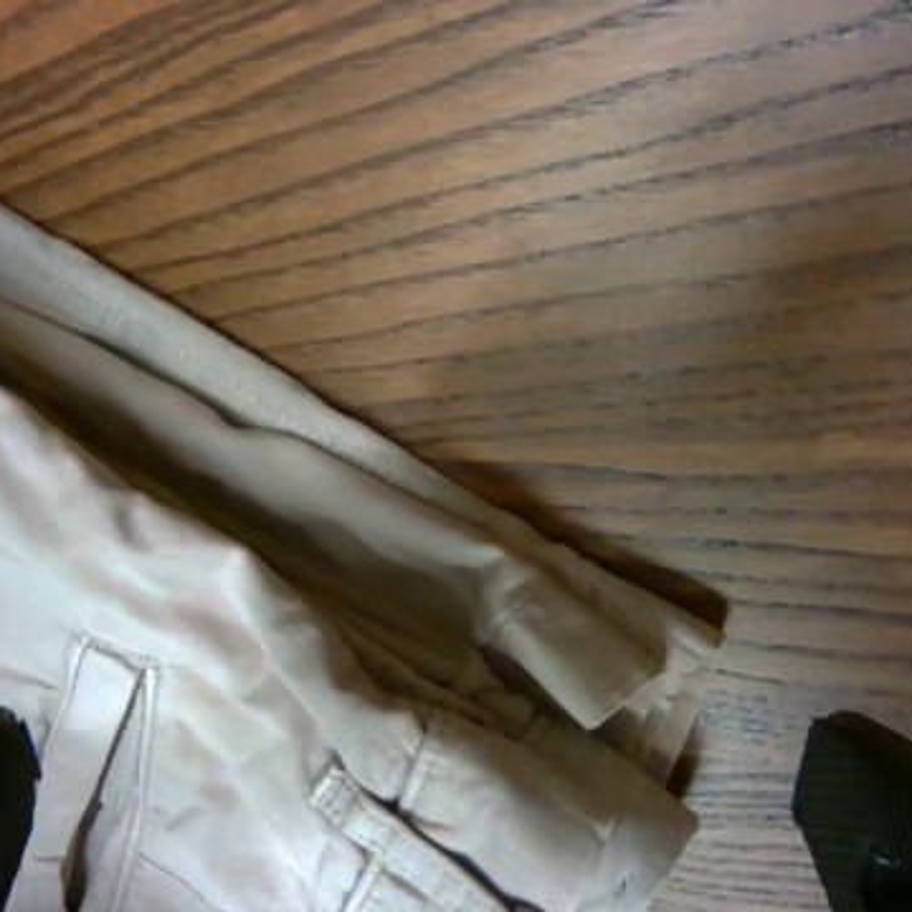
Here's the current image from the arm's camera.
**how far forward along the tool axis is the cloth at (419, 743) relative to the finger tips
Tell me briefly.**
Around 5.2 cm to go.

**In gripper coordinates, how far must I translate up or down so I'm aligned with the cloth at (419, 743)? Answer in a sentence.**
Move the gripper 4.9 cm down.

